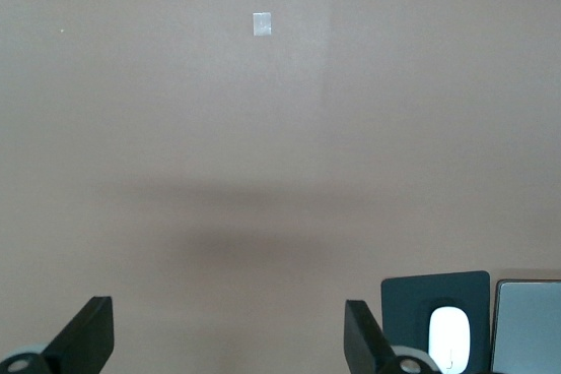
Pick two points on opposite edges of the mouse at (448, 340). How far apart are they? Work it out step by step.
Actual size ≈ 6.2 cm
Edge pixels: (428, 340), (470, 340)
Size in the image = 470 - 428 = 42 px
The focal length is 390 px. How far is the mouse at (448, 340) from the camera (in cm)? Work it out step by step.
Distance from the camera = focal length * actual size / size in the image = 390 * 6.2 / 42 = 57.6 cm
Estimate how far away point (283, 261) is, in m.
0.588
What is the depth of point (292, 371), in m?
0.614
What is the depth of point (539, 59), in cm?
53.4
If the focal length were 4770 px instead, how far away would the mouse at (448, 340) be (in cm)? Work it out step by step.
Distance from the camera = focal length * actual size / size in the image = 4770 * 6.2 / 42 = 704.1 cm
